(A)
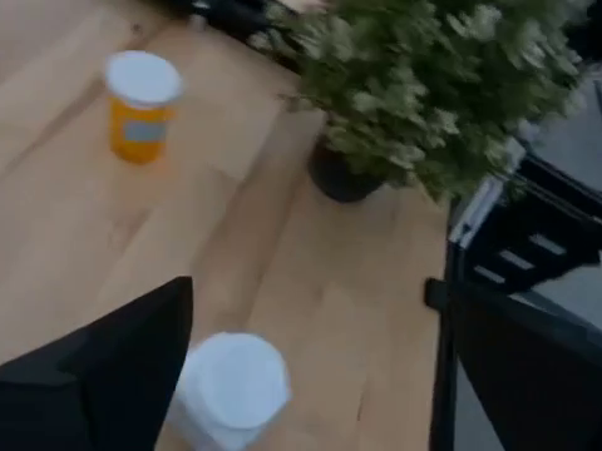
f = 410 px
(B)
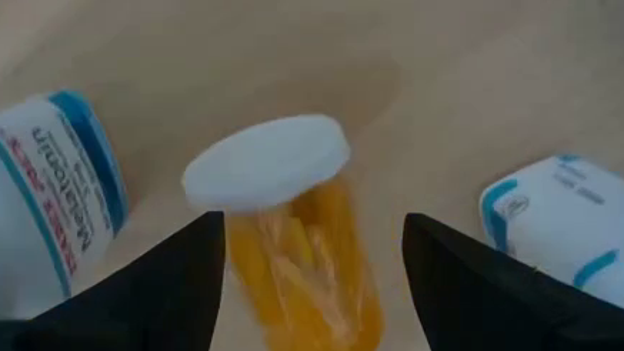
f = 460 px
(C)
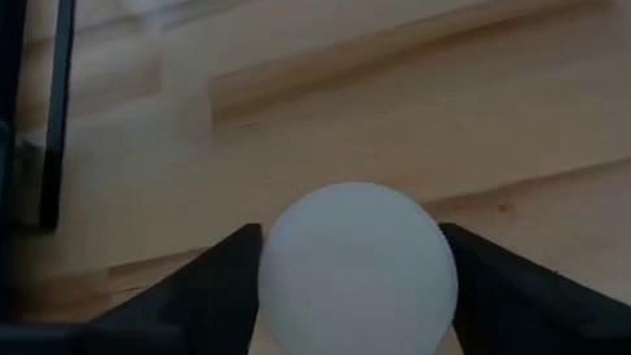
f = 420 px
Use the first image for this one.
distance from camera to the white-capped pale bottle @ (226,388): 167 millimetres
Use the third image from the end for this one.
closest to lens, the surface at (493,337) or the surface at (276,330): The surface at (493,337)
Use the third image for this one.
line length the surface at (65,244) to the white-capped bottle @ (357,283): 195 millimetres
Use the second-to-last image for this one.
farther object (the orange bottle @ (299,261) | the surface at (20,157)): The orange bottle @ (299,261)
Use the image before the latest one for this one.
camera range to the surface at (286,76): 142 millimetres
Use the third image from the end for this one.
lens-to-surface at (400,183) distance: 237 millimetres
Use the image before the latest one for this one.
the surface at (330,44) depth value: 140 millimetres
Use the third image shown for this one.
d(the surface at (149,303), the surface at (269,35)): 196 millimetres
